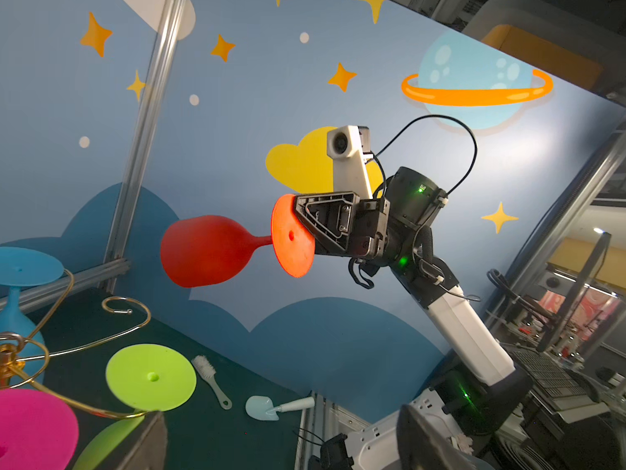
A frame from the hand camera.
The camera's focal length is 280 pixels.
Q1. The spot at [184, 13] from the spot at [224, 237], distance?
(A) 1391 millimeters
(B) 978 millimeters
(C) 688 millimeters
(D) 483 millimeters
A1. C

Q2. What's the depth to the spot at [321, 47]?
(A) 390 millimeters
(B) 1255 millimeters
(C) 700 millimeters
A2. C

Q3. delta depth the spot at [184, 13] vs the spot at [146, 11]?
(A) 53 millimeters
(B) 24 millimeters
(C) 114 millimeters
A3. C

Q4. Could you estimate how far the spot at [422, 350] is from the camera?
(A) 804 millimeters
(B) 1399 millimeters
A4. A

Q5. Tell me which of the spot at [356, 394] and the spot at [224, 237] is more distant from the lens.
(A) the spot at [224, 237]
(B) the spot at [356, 394]
A5. B

Q6. Say whether the spot at [164, 157] is located less than 400 millimeters from the camera that shot this.
(A) No
(B) Yes
A6. A

